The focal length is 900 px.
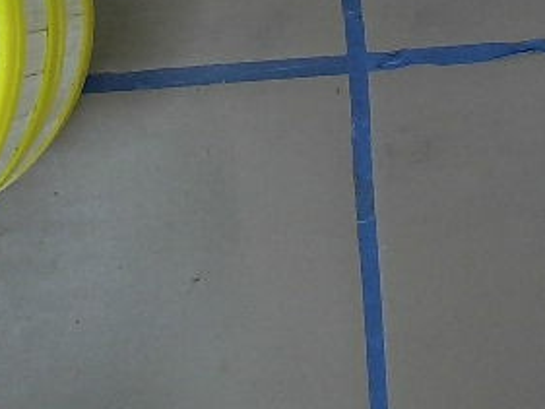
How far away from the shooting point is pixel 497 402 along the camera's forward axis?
1.656 ft

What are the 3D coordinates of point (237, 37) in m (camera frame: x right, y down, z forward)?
(-0.018, -0.085, 0.459)

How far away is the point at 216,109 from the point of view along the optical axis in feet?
1.539

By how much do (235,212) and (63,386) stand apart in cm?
13.5

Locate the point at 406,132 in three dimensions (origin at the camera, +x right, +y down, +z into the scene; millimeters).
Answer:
(70, -38, 469)

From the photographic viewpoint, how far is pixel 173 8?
45.7 centimetres

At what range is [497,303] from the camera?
491 mm

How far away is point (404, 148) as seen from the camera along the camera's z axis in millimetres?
471

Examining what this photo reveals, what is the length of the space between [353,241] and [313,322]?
0.166ft

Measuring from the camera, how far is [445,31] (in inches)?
17.91

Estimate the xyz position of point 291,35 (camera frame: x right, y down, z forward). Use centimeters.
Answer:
(1.0, -8.6, 45.8)

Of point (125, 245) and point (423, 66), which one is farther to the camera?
point (125, 245)

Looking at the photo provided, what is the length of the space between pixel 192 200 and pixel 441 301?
14.5 centimetres

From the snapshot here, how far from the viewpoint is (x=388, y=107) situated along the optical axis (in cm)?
46.6

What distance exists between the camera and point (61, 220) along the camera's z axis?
0.487 meters

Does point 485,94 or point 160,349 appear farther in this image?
point 160,349

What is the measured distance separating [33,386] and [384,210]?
0.213 metres

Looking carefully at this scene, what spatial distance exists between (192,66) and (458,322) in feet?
0.653

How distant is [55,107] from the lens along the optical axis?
1.380 feet

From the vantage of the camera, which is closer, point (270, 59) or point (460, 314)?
point (270, 59)
